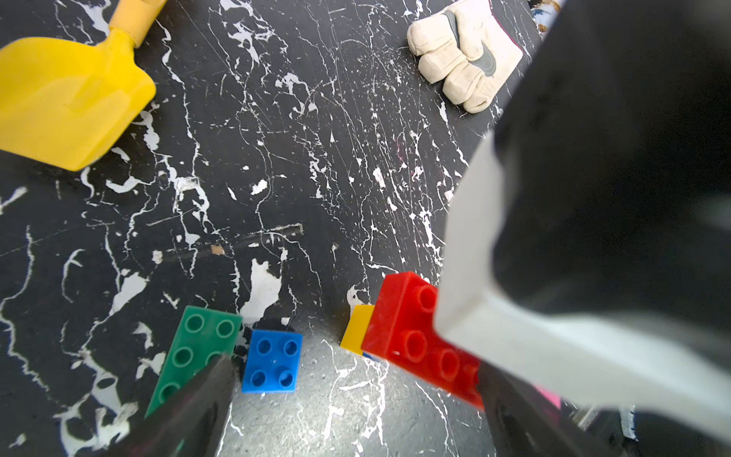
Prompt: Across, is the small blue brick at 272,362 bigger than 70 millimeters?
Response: No

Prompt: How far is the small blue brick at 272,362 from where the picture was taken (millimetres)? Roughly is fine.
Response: Approx. 154 millimeters

